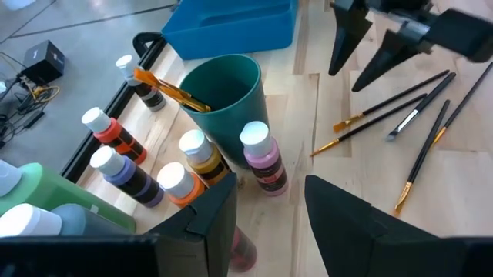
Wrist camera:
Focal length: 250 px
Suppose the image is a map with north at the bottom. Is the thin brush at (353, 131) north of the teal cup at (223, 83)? Yes.
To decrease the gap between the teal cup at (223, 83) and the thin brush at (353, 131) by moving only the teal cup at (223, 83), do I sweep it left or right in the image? Right.
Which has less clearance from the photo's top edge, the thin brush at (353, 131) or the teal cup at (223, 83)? The teal cup.
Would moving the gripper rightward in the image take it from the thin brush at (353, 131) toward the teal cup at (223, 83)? No.
